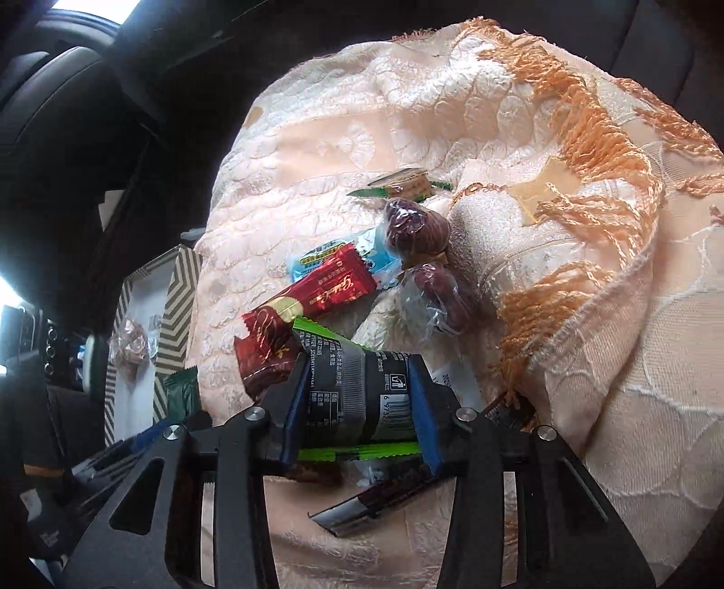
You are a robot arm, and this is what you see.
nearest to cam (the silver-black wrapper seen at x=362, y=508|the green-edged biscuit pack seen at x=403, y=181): The silver-black wrapper.
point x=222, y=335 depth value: 222 mm.
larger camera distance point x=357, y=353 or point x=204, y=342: Point x=204, y=342.
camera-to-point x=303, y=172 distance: 290 mm.
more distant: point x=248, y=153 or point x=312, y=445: Point x=248, y=153.
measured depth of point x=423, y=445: 77 mm.
